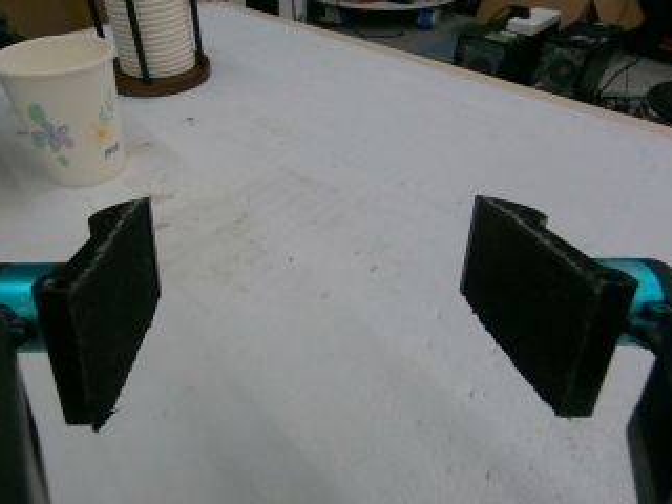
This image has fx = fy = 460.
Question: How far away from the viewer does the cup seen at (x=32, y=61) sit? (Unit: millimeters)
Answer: About 295mm.

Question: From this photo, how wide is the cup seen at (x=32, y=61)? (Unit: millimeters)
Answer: About 59mm.

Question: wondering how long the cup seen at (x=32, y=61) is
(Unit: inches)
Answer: About 3.9in.

